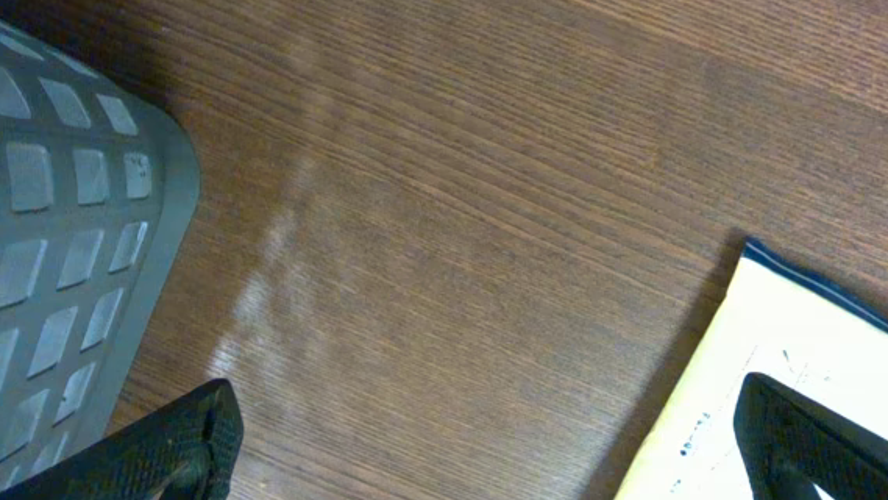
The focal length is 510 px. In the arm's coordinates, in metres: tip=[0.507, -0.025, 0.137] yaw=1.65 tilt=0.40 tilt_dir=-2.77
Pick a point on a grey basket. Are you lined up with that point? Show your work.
Grey basket: pixel (92, 155)
Where the gripper would land: (525, 275)
Gap right in the image: about -0.148 m
Gap up in the image: about 0.051 m
Image right, in the arm's axes = (cos(yaw), sin(yaw)) = (cos(1.65), sin(1.65)) = (-0.079, 0.997)
Image up, in the arm's axes = (-sin(yaw), cos(yaw)) = (-0.997, -0.079)
Move = gap right * image right + gap up * image up = -0.148 * (-0.079, 0.997) + 0.051 * (-0.997, -0.079) = (-0.039, -0.152) m
Goal = tip + move = (0.507, -0.025) + (-0.039, -0.152) = (0.468, -0.177) m
Distance to move = sqrt((-0.039)^2 + (-0.152)^2) = 0.157 m
Lined up (within 0.02 m)? 0.157 >= 0.02, so no
